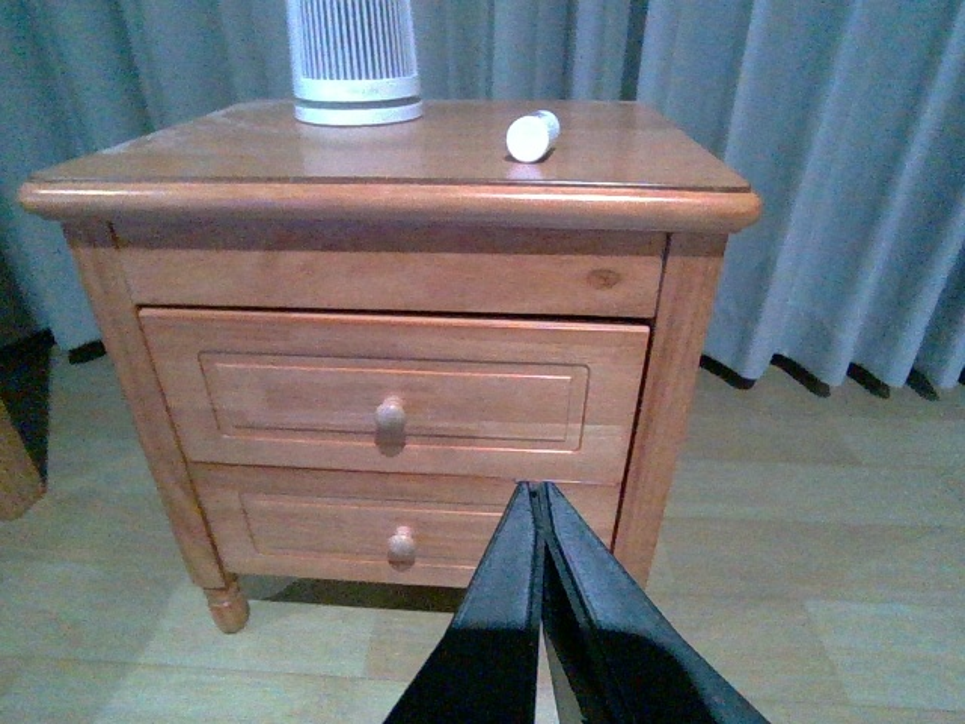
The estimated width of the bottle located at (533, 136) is 1.2 in.
